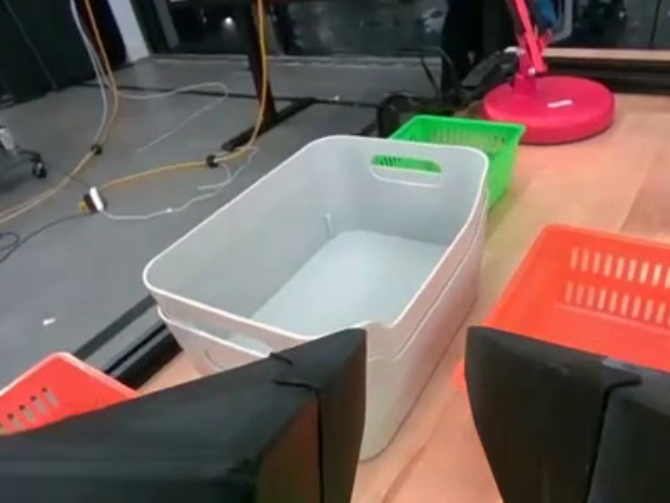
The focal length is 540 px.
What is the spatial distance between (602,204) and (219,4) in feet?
7.993

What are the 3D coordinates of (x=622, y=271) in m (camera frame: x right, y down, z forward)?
(0.189, 0.013, 0.343)

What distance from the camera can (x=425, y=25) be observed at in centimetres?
336.8

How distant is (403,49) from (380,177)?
3.348 metres

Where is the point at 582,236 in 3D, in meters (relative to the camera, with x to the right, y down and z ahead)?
(0.163, -0.010, 0.348)

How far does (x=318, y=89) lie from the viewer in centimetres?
349.4

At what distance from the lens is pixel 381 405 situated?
282mm

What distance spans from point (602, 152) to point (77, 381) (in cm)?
53.6

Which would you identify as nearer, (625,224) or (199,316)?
(199,316)

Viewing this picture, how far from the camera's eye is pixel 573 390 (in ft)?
0.214

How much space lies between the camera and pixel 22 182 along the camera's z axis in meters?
3.052

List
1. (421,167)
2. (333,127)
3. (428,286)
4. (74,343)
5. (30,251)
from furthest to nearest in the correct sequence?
1. (333,127)
2. (30,251)
3. (74,343)
4. (421,167)
5. (428,286)

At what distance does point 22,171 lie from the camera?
3.070 m

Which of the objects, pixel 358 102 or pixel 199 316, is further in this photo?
pixel 358 102

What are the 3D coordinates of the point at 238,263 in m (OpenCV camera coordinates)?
(-0.070, 0.009, 0.400)

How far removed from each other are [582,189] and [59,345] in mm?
1724

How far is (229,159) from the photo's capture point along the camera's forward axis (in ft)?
9.533

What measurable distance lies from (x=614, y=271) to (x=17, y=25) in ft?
14.964

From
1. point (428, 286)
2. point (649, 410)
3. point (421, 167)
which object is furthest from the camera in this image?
point (421, 167)

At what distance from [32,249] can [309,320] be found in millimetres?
2319

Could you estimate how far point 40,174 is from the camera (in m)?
3.096

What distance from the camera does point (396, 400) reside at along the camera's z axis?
0.959 ft

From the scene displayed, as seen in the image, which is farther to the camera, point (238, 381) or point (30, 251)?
point (30, 251)
